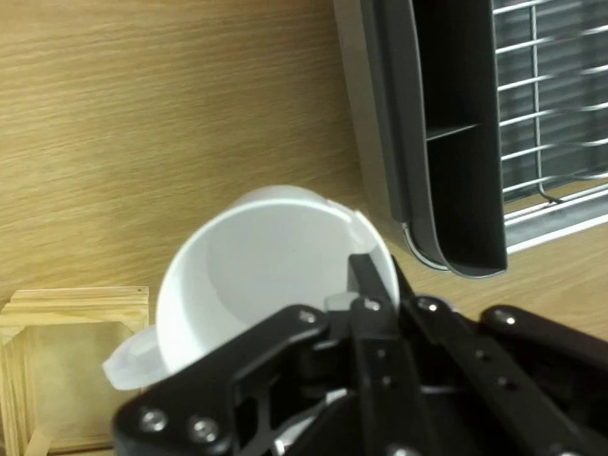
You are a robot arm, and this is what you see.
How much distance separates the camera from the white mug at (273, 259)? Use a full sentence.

In this image, the depth of the white mug at (273, 259) is roughly 19.5 cm.

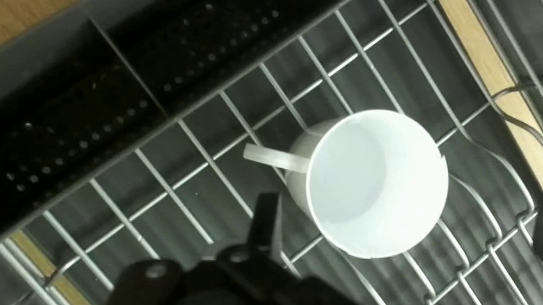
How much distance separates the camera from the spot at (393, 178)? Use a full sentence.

In this image, the depth of the spot at (393, 178) is roughly 28.5 cm.

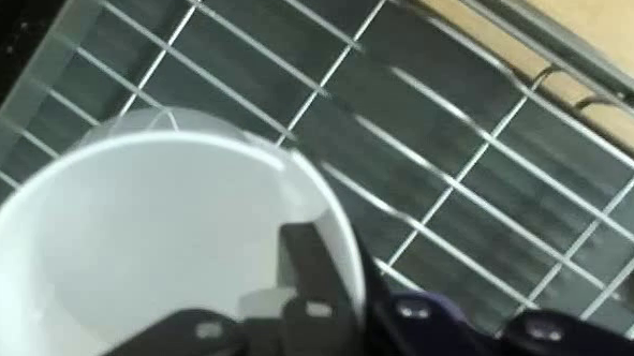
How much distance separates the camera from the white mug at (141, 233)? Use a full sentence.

In this image, the depth of the white mug at (141, 233) is roughly 19.1 cm.

